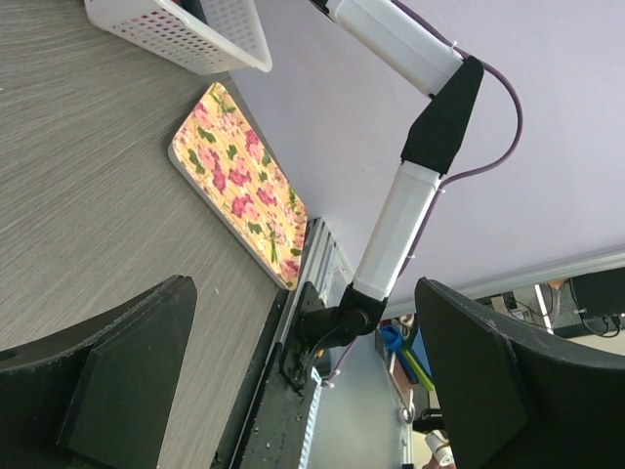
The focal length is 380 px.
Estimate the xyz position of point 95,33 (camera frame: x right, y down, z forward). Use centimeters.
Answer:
(-23.8, -22.1, 41.3)

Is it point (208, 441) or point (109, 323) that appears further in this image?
point (208, 441)

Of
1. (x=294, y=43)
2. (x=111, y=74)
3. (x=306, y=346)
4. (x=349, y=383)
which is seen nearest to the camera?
(x=111, y=74)

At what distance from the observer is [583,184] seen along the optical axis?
0.726 m

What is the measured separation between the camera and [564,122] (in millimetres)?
674

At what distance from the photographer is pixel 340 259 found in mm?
891

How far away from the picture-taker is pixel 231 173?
1.872ft

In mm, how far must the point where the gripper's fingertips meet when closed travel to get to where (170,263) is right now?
304

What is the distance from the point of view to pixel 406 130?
729 millimetres

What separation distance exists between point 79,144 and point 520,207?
767 mm

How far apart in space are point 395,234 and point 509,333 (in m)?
0.424

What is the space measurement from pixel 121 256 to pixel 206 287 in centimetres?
11.6

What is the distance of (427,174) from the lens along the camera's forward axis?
1.551ft

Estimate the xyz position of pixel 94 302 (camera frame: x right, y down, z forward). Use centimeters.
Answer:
(-18.4, 5.5, 32.0)

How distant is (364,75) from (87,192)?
519mm

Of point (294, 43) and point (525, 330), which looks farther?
point (294, 43)

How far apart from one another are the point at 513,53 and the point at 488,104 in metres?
0.085

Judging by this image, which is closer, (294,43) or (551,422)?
(551,422)

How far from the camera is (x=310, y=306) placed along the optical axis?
2.158 feet

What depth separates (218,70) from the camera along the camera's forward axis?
56.2 cm

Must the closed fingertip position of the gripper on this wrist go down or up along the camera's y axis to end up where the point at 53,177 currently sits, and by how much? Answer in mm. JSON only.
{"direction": "up", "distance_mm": 68}

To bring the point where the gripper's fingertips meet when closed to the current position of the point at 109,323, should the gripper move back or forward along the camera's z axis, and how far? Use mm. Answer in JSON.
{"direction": "back", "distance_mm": 56}

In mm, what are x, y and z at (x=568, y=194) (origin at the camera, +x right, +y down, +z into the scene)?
(499, -81, 742)

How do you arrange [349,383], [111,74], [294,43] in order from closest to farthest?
[111,74], [294,43], [349,383]

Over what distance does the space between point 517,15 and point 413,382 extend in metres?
0.886

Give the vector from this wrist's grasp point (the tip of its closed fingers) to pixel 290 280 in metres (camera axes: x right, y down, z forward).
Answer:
(-0.034, 0.053, 0.472)

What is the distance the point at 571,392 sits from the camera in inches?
2.41
